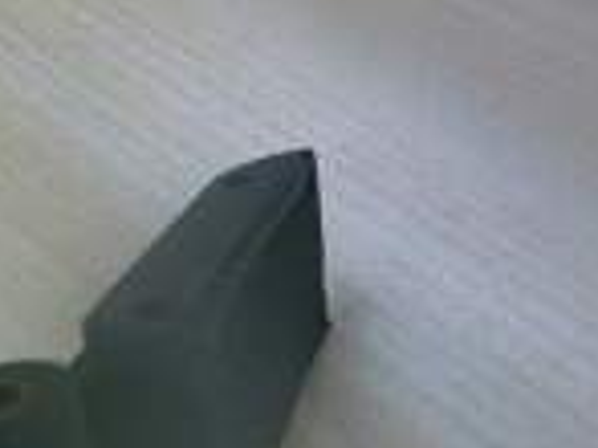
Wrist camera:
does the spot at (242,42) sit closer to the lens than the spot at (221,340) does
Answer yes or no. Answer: no
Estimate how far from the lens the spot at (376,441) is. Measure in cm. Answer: 10.3 cm
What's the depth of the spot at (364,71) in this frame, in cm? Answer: 12.5 cm
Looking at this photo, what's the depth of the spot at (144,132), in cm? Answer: 12.9 cm
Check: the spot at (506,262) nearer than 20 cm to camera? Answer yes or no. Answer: yes
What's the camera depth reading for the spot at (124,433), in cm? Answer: 6.9 cm
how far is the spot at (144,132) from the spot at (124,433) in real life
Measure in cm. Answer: 6.6 cm
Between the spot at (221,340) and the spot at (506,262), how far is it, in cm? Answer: 4.9 cm
